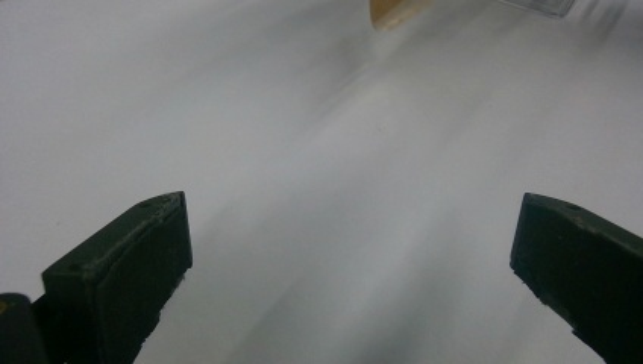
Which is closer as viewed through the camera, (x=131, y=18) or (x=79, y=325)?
(x=79, y=325)

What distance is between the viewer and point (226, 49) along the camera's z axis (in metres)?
0.24

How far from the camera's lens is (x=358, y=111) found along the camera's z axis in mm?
202

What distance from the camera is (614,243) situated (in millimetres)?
65

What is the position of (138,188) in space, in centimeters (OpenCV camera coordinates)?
(-9.3, 0.3, 16.7)

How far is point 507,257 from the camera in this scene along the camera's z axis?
14.7 centimetres

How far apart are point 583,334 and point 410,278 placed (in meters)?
0.07

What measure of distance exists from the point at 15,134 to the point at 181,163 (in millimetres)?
103

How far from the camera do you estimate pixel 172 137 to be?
7.42 inches

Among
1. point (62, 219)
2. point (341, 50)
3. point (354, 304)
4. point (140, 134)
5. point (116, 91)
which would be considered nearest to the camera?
point (354, 304)

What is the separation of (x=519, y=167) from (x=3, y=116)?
0.30 meters

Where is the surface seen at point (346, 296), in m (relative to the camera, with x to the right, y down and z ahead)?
(0.010, 0.047, 0.137)

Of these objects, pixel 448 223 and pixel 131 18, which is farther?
pixel 131 18

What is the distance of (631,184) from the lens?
0.563 feet

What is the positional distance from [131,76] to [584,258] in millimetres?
254

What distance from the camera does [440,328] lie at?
129 millimetres

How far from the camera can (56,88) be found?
0.21 meters
